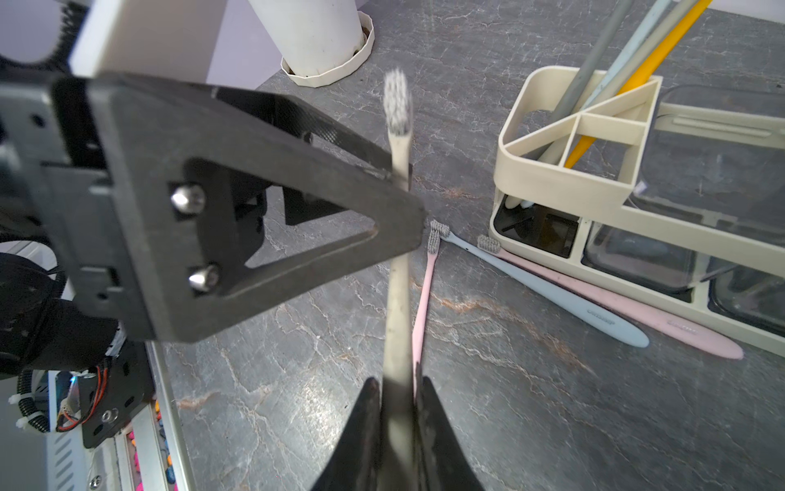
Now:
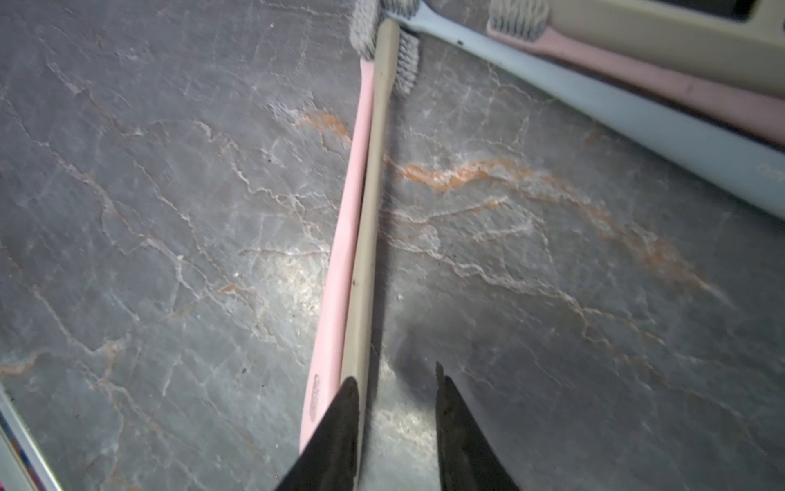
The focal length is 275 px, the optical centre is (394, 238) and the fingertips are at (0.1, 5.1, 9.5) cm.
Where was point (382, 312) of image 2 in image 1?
[427, 372]
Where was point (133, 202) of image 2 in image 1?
[296, 305]
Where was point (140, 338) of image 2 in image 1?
[283, 384]
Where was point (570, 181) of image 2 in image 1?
[517, 312]
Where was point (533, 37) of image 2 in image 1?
[496, 252]
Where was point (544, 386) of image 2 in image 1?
[514, 419]
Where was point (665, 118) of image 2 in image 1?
[551, 288]
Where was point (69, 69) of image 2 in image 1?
[277, 239]
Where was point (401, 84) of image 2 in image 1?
[440, 262]
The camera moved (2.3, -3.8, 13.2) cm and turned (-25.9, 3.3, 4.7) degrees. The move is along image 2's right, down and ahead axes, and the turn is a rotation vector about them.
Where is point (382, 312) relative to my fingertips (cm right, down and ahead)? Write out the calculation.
In image 1: (427, 372)
Lens distortion: small, but non-square pixels can throw off triangulation
Estimated depth ~ 11.8 cm
Right of the camera ~ -0.5 cm
Down from the camera ~ 2.9 cm
Offset = (right, down, depth) - fingertips = (-0.5, 2.9, 11.8) - (0.1, 5.1, 9.5) = (-0.6, -2.2, 2.3) cm
Is that point where the fingertips would close? no
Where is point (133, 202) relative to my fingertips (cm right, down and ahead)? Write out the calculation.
In image 1: (296, 305)
Lens distortion: small
Corrected for the turn = (296, 305) rotated by (25.9, -3.3, -4.7) degrees = (280, 187)
Disparity in x = 280 - 133 = 147 px
Pixels from centre = 280 - 394 = -114 px
Depth = (focal length * move right - pixels from centre * move ahead) / disparity = (275 * 2.3 - (-114) * 13.2) / 147 = (632.5 - (-1504.8)) / 147 = 2137.3 / 147 = 14.5 cm
Right of the camera = (x - centre x) * depth / focal length = (133 - 394) * 14.5 / 275 = -13.8 cm
Down from the camera = (y - centre y) * depth / focal length = (202 - 238) * 14.5 / 275 = -1.9 cm
Offset = (right, down, depth) - fingertips = (-13.8, -1.9, 14.5) - (0.1, 5.1, 9.5) = (-13.9, -7.0, 5.0) cm
Is that point where the fingertips would close? no
